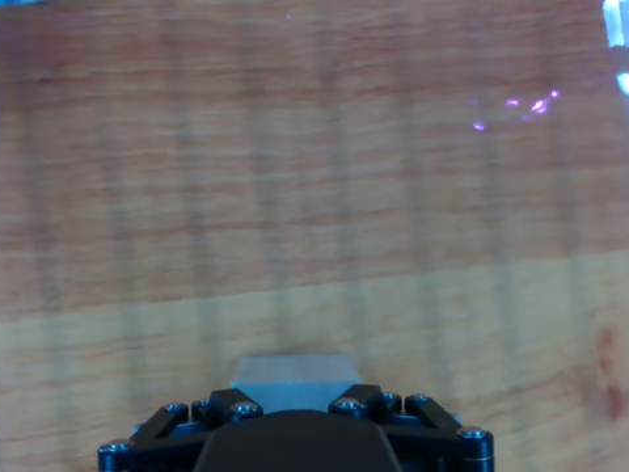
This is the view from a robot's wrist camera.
How far from the camera would you say the surface at (586, 222) is (centimetres)? Reply in plain English.
Answer: It's roughly 32.9 cm from the lens.
How far does the camera sit from the surface at (499, 185) (centimetres)? Reply in plain English.
Answer: Maybe 32.6 cm.
For this image, determine the depth of the surface at (367, 155). In centimetres, please. Reply in plain English.
Answer: Estimated at 32.2 cm.
